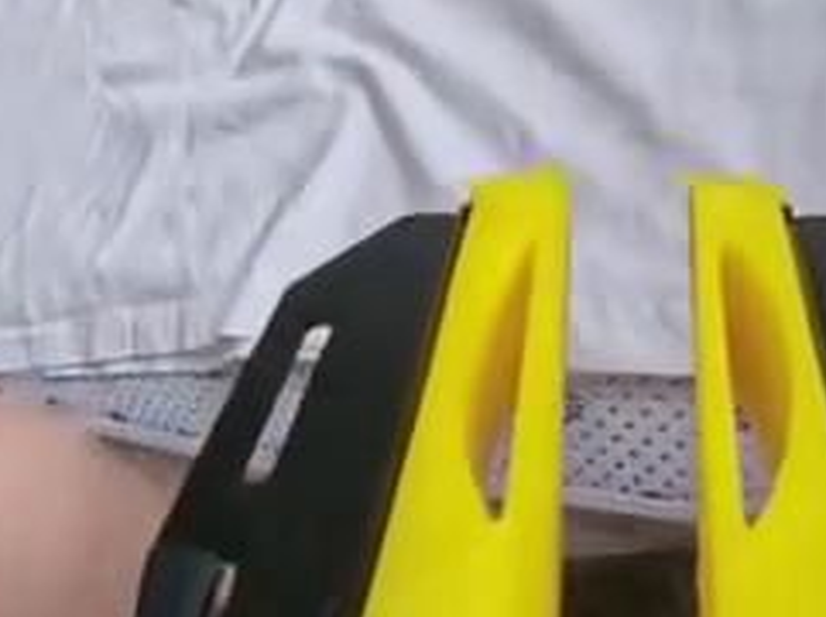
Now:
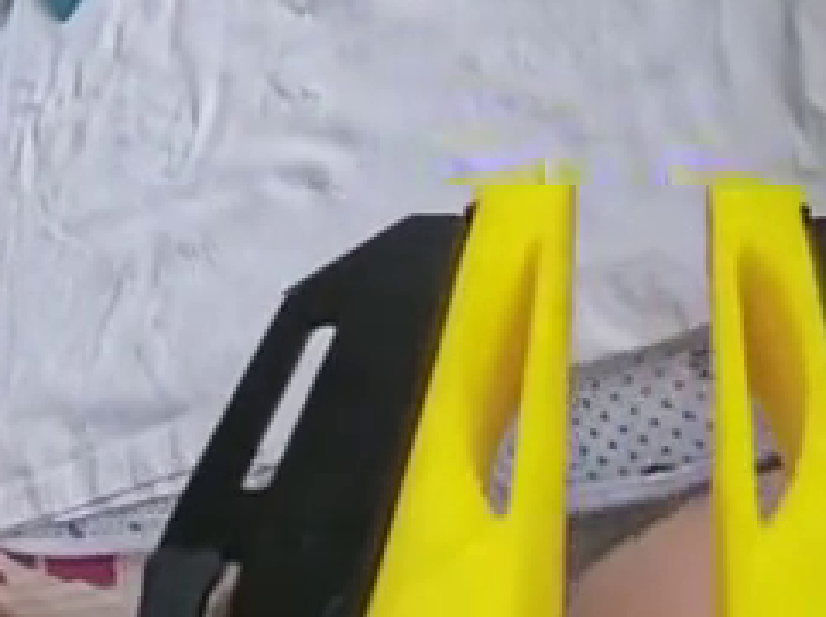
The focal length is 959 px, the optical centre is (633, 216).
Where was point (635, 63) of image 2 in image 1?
[718, 85]
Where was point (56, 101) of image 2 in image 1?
out of view
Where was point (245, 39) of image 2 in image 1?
out of view
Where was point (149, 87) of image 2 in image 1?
out of view
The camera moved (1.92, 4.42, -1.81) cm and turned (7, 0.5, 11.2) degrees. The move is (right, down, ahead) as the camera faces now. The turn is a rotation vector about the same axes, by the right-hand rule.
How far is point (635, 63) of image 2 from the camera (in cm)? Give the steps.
In image 1: (718, 85)
Lens distortion: small
With the camera's turn undone = (718, 85) rotated by (-7, -0.5, -11.2) degrees = (693, 189)
Disparity in y = 189 − 63 = 126 px
Pixels from centre = 189 − 216 = -27 px
Depth = (focal length × move down − pixels from centre × move ahead) / disparity = (959 × 4.42 − (-27) × (-1.81)) / 126 = (4238.78 − 48.87) / 126 = 4189.91 / 126 = 33.3 cm
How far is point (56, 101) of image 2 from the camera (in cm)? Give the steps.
In image 1: out of view, so can't triangulate
Depth by eye ≈ 51.9 cm
